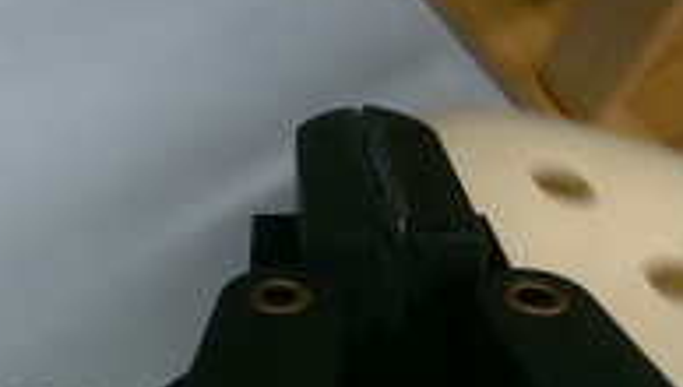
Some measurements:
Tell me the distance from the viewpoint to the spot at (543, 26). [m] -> 0.215 meters
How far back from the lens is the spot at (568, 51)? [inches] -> 7.4 inches
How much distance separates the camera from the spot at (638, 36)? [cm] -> 16.4 centimeters
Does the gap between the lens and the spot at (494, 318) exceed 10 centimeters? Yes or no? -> No
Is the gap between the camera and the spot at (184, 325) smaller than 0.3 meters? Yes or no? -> Yes
